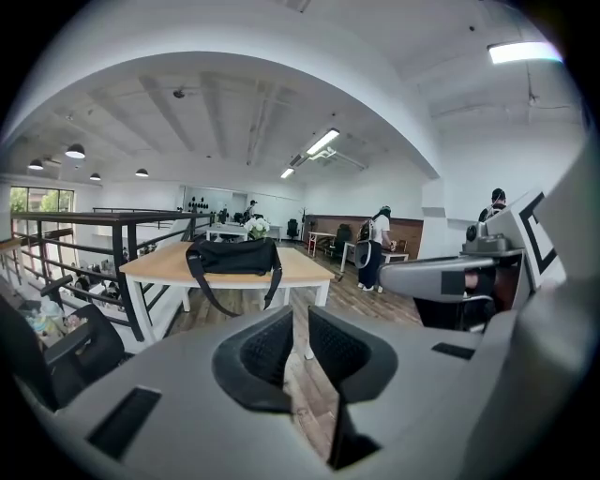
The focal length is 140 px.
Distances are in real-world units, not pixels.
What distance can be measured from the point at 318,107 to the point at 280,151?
2.47m

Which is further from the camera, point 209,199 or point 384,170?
point 209,199

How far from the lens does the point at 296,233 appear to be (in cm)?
565.3

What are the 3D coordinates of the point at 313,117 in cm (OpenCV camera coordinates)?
(30.3, -267.9, 256.9)

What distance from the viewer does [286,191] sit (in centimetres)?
582.8

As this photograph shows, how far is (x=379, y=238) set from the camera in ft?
6.95

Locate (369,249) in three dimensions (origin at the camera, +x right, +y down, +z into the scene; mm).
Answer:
(1074, 180, 2037)

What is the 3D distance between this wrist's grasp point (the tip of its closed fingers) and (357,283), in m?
2.85

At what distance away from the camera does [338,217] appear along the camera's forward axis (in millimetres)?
4371

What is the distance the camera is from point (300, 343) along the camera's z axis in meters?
1.07

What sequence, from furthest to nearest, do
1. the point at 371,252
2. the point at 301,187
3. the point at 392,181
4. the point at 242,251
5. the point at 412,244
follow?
the point at 301,187, the point at 392,181, the point at 412,244, the point at 371,252, the point at 242,251

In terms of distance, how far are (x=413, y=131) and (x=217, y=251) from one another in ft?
7.65

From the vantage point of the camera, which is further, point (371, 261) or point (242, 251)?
point (371, 261)

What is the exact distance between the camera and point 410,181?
2330mm

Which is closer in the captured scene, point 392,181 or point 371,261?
point 371,261

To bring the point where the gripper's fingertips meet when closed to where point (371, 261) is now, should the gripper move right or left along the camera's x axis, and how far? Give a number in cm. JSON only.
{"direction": "right", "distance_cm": 114.9}

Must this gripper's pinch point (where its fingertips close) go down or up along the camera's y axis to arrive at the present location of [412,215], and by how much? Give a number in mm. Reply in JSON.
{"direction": "up", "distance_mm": 503}

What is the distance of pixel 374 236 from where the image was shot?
212.5 cm

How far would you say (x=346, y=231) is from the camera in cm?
396.3

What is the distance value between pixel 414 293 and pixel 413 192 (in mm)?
3195

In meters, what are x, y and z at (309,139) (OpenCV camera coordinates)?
(0.276, -2.755, 3.456)

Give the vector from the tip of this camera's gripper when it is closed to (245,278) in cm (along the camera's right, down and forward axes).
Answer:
(-27.6, 14.6, 54.1)

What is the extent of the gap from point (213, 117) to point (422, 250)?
220.36 inches

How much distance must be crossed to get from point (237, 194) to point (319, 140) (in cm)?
415.9

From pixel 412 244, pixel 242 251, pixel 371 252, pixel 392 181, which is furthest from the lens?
pixel 392 181

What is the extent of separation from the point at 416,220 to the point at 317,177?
13.620 ft

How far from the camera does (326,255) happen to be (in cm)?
450.4
